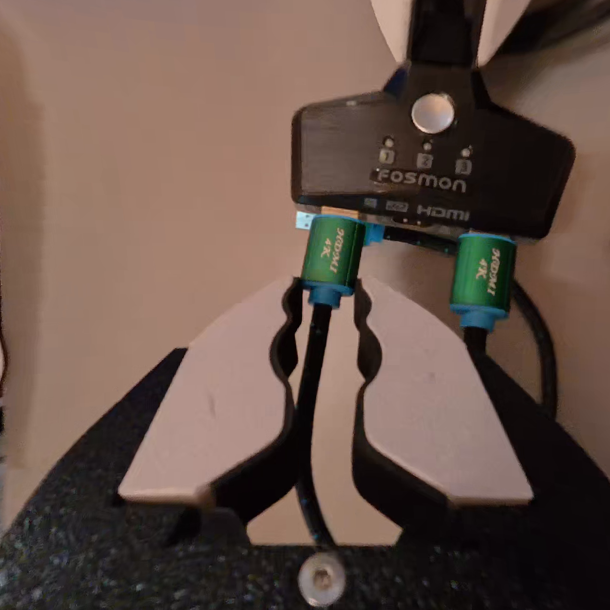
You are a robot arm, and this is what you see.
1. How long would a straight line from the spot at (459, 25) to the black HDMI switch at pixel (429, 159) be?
About 5.5 cm
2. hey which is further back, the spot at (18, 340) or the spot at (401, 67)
The spot at (18, 340)
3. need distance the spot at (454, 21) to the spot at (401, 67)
About 2.5 cm
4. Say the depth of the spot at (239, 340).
About 9.6 cm
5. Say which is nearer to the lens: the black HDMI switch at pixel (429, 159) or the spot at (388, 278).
The black HDMI switch at pixel (429, 159)
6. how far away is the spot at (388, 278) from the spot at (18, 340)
About 31.1 cm
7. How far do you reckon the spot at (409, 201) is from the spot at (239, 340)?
About 7.7 cm
